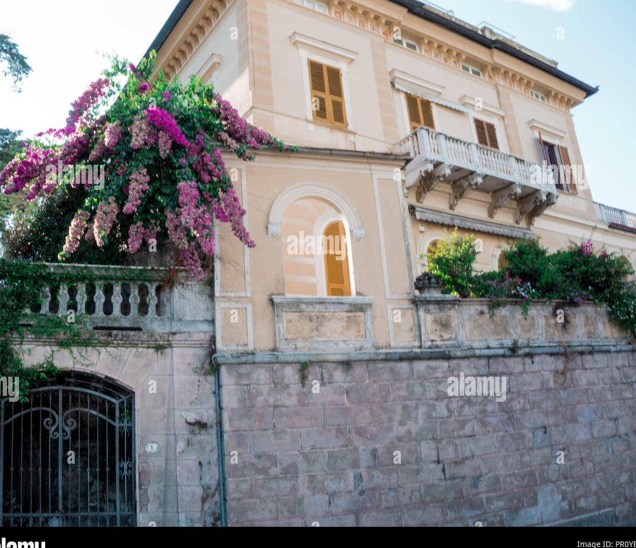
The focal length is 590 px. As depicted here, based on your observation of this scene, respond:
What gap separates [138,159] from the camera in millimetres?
8376

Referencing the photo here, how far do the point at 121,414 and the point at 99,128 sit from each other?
4.26 m

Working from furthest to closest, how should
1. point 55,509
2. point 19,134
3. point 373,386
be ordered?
point 19,134
point 373,386
point 55,509

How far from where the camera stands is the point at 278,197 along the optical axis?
10.0m

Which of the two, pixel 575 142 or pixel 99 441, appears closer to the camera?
pixel 99 441

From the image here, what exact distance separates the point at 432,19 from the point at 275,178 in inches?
334

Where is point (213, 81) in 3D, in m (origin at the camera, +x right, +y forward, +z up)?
(-2.40, 13.47, 4.40)

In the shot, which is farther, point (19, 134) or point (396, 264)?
point (19, 134)

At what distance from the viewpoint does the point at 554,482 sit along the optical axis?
1053 cm

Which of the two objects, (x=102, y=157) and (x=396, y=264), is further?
(x=396, y=264)

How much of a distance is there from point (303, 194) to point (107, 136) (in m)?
3.44

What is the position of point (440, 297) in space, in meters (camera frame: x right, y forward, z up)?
(2.15, 10.34, -0.41)

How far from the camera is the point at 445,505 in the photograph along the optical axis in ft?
30.8

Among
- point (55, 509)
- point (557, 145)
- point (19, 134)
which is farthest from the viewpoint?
point (557, 145)

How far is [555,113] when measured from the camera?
1923cm

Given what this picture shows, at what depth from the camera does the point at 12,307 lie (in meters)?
7.68

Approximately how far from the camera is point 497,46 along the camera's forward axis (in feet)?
56.2

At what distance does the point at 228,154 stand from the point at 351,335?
3.64 m

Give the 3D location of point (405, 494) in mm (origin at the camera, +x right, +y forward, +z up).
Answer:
(1352, 9145, -3425)

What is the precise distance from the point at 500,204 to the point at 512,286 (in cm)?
499

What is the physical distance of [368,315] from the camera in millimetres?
9810

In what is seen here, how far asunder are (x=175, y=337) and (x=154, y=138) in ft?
9.28

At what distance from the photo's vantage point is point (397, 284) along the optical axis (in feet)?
33.7
